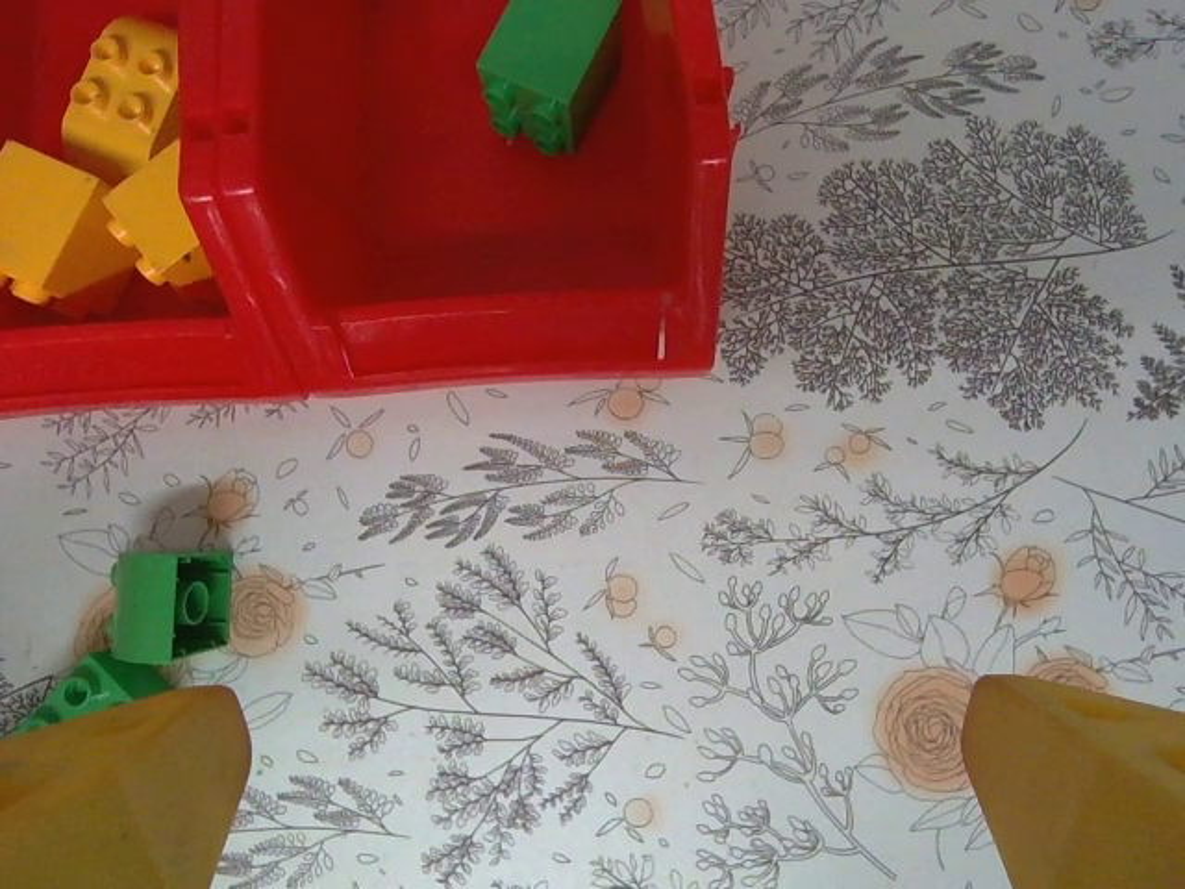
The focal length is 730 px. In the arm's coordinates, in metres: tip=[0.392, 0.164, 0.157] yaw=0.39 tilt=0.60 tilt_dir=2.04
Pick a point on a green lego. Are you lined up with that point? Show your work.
Green lego: at (171, 593)
Spot straight below the gripper: (626, 623)
Error right in the image ≈ -0.130 m
Error up in the image ≈ 0.011 m
Image right, in the arm's axes = (cos(yaw), sin(yaw)) = (cos(0.39), sin(0.39)) = (0.925, 0.380)
Image up, in the arm's axes = (-sin(yaw), cos(yaw)) = (-0.380, 0.925)
Move = error right · image right + error up · image up = -0.130 · (0.925, 0.380) + 0.011 · (-0.380, 0.925) = (-0.124, -0.039) m
New position = tip + move = (0.392, 0.164) + (-0.124, -0.039) = (0.268, 0.125) m
Length of the move = √((-0.124)² + (-0.039)²) = 0.130 m
Lined up (within 0.02 m)? 0.130 ≥ 0.02, so no
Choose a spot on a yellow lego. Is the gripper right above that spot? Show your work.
Yellow lego: at (150, 223)
Spot straight below the gripper: (626, 623)
Error right in the image ≈ -0.140 m
Error up in the image ≈ 0.122 m
Image right, in the arm's axes = (cos(yaw), sin(yaw)) = (cos(0.39), sin(0.39)) = (0.925, 0.380)
Image up, in the arm's axes = (-sin(yaw), cos(yaw)) = (-0.380, 0.925)
Move = error right · image right + error up · image up = -0.140 · (0.925, 0.380) + 0.122 · (-0.380, 0.925) = (-0.176, 0.060) m
New position = tip + move = (0.392, 0.164) + (-0.176, 0.060) = (0.216, 0.224) m
Length of the move = √((-0.176)² + 0.060²) = 0.186 m
Lined up (within 0.02 m)? 0.186 ≥ 0.02, so no
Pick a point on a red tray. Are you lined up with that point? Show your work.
Red tray: at (393, 249)
Spot straight below the gripper: (626, 623)
Error right in the image ≈ -0.076 m
Error up in the image ≈ 0.125 m
Image right, in the arm's axes = (cos(yaw), sin(yaw)) = (cos(0.39), sin(0.39)) = (0.925, 0.380)
Image up, in the arm's axes = (-sin(yaw), cos(yaw)) = (-0.380, 0.925)
Move = error right · image right + error up · image up = -0.076 · (0.925, 0.380) + 0.125 · (-0.380, 0.925) = (-0.118, 0.087) m
New position = tip + move = (0.392, 0.164) + (-0.118, 0.087) = (0.274, 0.251) m
Length of the move = √((-0.118)² + 0.087²) = 0.147 m
Lined up (within 0.02 m)? 0.147 ≥ 0.02, so no
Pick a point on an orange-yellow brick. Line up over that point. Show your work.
Orange-yellow brick: at (60, 250)
Spot straight below the gripper: (626, 623)
Error right in the image ≈ -0.168 m
Error up in the image ≈ 0.115 m
Image right, in the arm's axes = (cos(yaw), sin(yaw)) = (cos(0.39), sin(0.39)) = (0.925, 0.380)
Image up, in the arm's axes = (-sin(yaw), cos(yaw)) = (-0.380, 0.925)
Move = error right · image right + error up · image up = -0.168 · (0.925, 0.380) + 0.115 · (-0.380, 0.925) = (-0.199, 0.043) m
New position = tip + move = (0.392, 0.164) + (-0.199, 0.043) = (0.193, 0.207) m
Length of the move = √((-0.199)² + 0.043²) = 0.204 m
Lined up before the move (within 0.02 m)? 0.204 ≥ 0.02, so no
